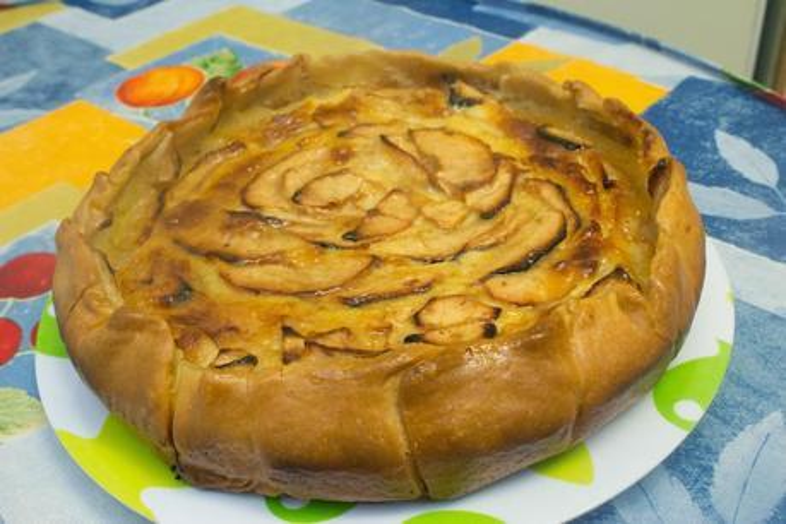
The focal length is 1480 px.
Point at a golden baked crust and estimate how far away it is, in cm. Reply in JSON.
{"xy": [379, 278], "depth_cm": 62.2}
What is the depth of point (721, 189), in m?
0.74
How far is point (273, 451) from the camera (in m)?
0.56
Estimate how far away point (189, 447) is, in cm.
56.8
